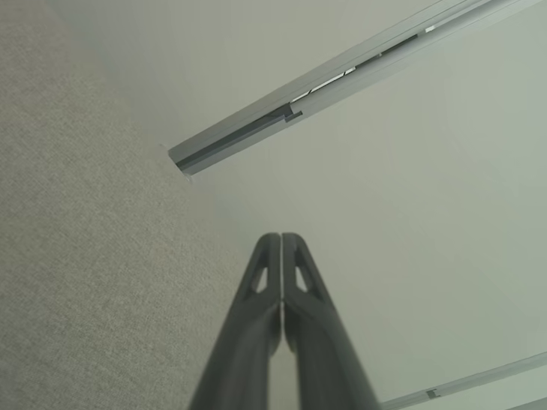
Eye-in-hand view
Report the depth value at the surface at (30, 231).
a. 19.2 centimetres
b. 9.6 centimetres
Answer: a
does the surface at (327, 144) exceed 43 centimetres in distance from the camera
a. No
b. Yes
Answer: b
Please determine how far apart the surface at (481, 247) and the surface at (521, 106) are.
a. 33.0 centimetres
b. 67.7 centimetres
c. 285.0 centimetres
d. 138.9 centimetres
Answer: a
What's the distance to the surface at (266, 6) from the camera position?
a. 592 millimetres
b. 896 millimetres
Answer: a
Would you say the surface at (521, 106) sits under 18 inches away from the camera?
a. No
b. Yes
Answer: a
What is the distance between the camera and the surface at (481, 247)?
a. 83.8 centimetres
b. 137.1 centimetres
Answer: a
